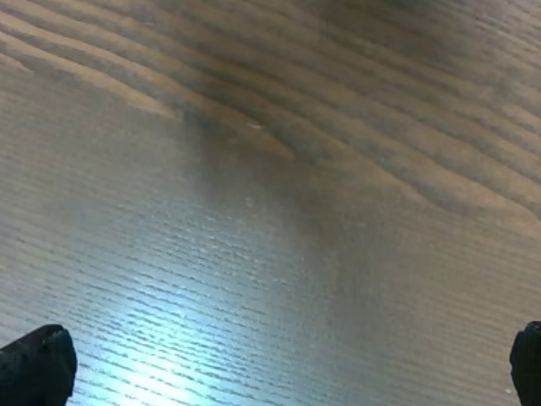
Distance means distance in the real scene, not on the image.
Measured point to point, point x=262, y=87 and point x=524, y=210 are 6.1 in apart.
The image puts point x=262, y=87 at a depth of 9.3 in.
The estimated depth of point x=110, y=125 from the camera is 9.2 in.
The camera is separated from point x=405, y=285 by 9.6 in.
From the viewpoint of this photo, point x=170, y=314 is 9.3 in away.
